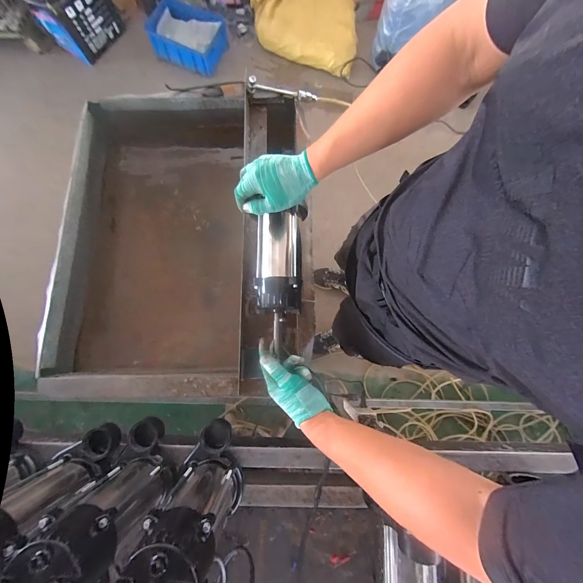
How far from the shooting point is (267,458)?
518 millimetres

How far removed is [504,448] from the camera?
20.79 inches

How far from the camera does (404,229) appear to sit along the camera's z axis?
1.118 ft

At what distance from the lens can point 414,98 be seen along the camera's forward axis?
0.34 m

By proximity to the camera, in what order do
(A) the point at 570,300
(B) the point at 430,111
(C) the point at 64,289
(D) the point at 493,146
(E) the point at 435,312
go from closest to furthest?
(A) the point at 570,300, (D) the point at 493,146, (E) the point at 435,312, (B) the point at 430,111, (C) the point at 64,289

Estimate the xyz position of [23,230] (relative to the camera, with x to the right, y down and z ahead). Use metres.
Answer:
(-1.362, -0.310, 1.340)

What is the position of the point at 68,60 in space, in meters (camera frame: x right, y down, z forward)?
(-1.271, -1.320, 1.507)

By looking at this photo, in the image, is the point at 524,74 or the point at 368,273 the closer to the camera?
the point at 524,74

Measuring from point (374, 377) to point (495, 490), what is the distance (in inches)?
40.10

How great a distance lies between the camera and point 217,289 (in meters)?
0.78

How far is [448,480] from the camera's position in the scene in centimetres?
30.3

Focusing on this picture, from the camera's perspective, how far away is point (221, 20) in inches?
58.93

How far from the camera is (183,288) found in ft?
2.47

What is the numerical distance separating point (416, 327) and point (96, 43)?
7.293 ft

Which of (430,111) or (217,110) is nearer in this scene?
(430,111)

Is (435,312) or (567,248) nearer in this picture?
(567,248)

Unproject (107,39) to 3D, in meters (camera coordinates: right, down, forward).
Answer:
(-1.043, -1.427, 1.495)

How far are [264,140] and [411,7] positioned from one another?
1.29 meters

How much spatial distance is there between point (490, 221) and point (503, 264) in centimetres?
4.6

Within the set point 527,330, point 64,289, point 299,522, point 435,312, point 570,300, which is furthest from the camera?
point 64,289

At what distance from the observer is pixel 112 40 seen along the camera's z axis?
1.51 meters

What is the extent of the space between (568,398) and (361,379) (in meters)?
1.15

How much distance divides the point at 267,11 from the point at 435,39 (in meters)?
1.72
